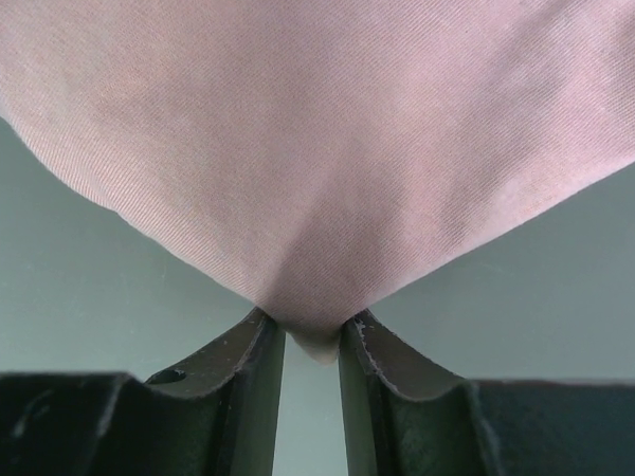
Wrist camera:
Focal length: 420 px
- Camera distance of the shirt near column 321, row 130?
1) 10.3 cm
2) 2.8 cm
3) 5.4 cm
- 1
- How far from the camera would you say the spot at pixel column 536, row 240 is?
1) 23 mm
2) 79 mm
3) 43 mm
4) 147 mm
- 4
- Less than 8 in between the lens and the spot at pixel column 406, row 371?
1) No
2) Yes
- 2
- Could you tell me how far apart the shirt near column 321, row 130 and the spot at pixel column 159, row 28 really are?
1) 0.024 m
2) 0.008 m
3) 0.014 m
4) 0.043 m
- 4
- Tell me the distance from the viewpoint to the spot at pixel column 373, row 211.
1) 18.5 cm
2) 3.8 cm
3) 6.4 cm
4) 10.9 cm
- 4
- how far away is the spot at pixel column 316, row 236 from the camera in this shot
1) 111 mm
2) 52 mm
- 1
